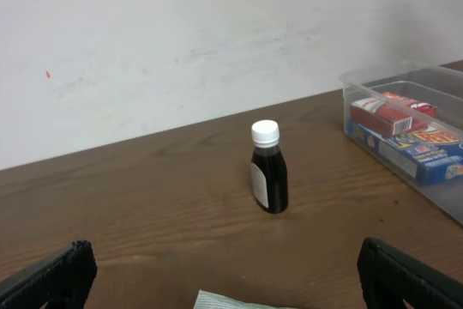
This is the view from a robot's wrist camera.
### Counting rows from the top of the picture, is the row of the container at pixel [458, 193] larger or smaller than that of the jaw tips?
Smaller

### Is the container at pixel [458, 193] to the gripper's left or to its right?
Right

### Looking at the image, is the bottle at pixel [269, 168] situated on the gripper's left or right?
Right

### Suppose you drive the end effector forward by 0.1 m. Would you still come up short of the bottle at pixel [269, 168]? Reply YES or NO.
YES

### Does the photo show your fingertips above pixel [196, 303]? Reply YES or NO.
YES

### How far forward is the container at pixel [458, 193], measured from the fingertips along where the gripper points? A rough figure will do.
~16 cm

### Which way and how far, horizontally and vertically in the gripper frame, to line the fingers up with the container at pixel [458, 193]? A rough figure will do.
Right 24 cm, down 9 cm

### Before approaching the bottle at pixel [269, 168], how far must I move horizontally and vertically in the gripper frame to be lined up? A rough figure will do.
Right 6 cm, down 8 cm

